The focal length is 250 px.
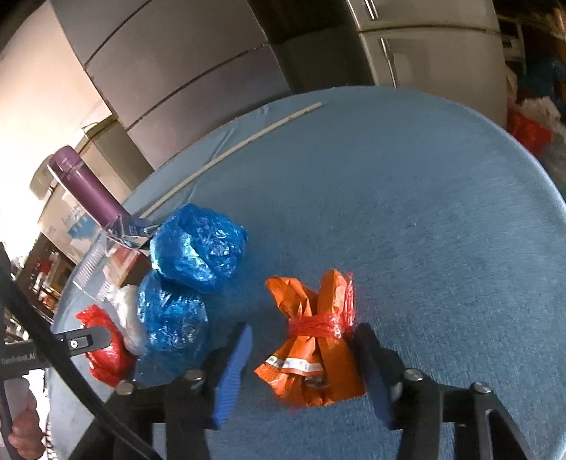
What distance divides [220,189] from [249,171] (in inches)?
1.85

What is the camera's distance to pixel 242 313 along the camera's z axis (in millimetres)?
171

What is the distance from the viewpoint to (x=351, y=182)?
226mm

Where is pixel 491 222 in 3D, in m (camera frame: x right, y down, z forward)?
(0.154, -0.012, 0.135)

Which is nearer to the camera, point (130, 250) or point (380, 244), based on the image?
point (380, 244)

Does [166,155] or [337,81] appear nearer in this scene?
[166,155]

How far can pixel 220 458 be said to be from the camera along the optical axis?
0.324 feet

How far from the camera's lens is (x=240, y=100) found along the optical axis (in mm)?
664

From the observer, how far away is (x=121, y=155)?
0.926 metres

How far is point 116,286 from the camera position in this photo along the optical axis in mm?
190

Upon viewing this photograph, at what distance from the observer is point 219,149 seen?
46.9 cm

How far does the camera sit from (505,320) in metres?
0.089

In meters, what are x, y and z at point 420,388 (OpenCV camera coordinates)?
(0.044, 0.050, 0.057)

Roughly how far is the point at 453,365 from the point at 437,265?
2.60 inches

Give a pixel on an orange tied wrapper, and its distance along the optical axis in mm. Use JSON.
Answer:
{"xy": [317, 341], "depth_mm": 106}

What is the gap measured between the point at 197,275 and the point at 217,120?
2.258 feet

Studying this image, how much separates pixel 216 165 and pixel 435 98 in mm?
391

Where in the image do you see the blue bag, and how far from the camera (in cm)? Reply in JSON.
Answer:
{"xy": [193, 269], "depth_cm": 15.8}

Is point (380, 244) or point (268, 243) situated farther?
point (268, 243)
